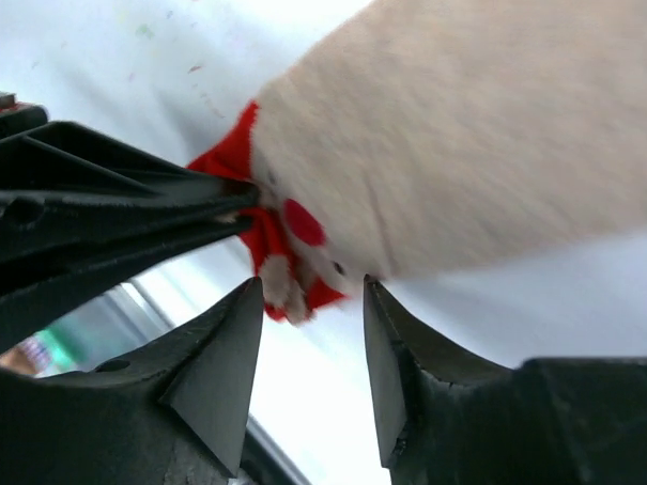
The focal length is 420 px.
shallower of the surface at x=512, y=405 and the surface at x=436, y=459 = The surface at x=512, y=405.
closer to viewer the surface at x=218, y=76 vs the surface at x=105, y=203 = The surface at x=105, y=203.
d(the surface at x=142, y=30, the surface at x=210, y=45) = 42 mm.
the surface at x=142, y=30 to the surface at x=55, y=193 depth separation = 58 mm.
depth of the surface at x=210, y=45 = 157 mm.
